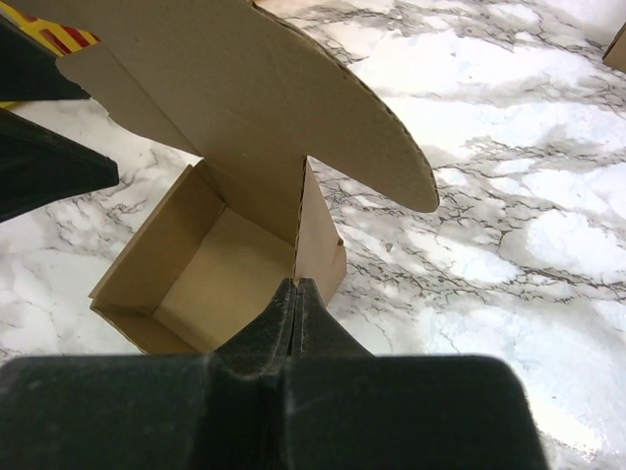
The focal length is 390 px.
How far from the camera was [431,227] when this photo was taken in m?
0.274

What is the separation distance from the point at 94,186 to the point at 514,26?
1.135 feet

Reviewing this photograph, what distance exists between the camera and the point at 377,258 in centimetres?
27.1

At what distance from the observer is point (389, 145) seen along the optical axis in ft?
0.342

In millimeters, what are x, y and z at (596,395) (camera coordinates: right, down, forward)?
(166, 94, 221)

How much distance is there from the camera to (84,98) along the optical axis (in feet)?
0.758

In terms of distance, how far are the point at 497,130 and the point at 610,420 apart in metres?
0.202

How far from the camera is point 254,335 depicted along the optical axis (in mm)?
92

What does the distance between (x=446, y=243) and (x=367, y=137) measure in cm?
18.2

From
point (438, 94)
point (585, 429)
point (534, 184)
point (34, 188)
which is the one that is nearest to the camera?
point (34, 188)

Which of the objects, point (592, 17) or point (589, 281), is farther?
point (592, 17)

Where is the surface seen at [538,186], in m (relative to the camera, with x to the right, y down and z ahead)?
(0.160, -0.034, 0.272)

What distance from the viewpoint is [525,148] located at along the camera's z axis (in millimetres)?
284

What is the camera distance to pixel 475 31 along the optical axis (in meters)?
0.329

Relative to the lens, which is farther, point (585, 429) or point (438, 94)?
point (438, 94)

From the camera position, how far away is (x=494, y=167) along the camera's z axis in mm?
282

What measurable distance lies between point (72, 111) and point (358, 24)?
0.284 meters

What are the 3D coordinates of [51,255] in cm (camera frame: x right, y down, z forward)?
(-21.5, 1.7, 31.6)

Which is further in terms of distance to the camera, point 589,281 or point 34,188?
point 589,281

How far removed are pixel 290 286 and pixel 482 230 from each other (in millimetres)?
183

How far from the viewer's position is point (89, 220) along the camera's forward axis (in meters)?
0.322

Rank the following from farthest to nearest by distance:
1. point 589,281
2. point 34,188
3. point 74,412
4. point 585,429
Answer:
point 589,281
point 585,429
point 34,188
point 74,412

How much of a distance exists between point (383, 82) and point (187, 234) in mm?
202
